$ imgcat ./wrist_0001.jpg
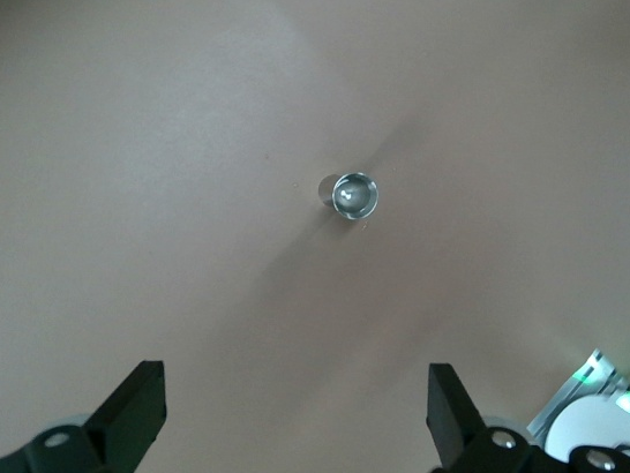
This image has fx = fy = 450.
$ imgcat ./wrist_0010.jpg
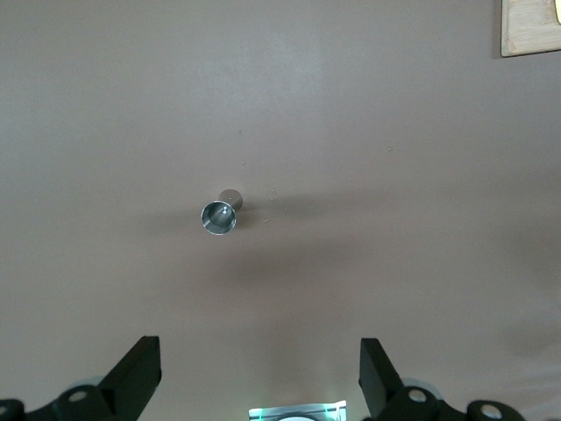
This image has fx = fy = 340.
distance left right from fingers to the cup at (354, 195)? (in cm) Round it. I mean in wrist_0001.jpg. 4 centimeters right
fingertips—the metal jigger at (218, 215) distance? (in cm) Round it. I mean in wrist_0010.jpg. around 34 centimeters
